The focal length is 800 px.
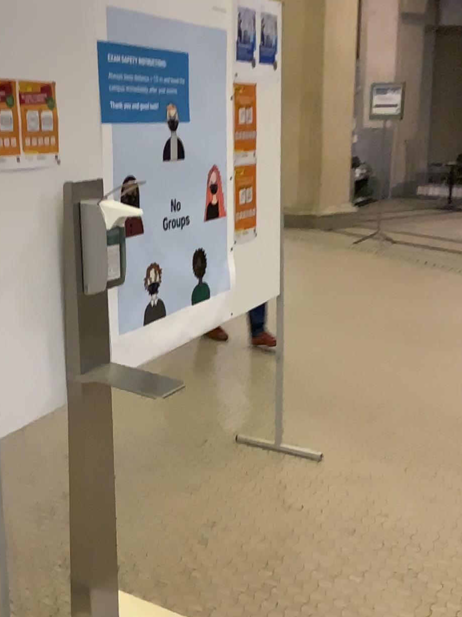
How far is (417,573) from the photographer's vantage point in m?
2.69

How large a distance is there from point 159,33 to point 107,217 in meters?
0.72

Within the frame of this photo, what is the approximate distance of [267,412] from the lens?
4.08m

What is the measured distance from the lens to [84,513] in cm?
225

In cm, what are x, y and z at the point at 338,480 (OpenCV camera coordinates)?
(45, 72, 337)

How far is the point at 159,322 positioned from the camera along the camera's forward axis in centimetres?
261

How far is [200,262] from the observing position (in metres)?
2.82

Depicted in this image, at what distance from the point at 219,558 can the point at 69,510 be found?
0.72 m

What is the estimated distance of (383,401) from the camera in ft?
14.0

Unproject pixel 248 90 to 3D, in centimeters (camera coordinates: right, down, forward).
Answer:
(7, -83, 303)

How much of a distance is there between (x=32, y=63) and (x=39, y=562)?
167 cm

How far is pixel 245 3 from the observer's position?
2.94 meters

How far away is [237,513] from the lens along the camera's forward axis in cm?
308

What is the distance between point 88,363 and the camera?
6.99 ft

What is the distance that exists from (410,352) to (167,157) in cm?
294

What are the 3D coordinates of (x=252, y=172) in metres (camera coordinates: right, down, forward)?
(0.09, -0.54, 3.15)
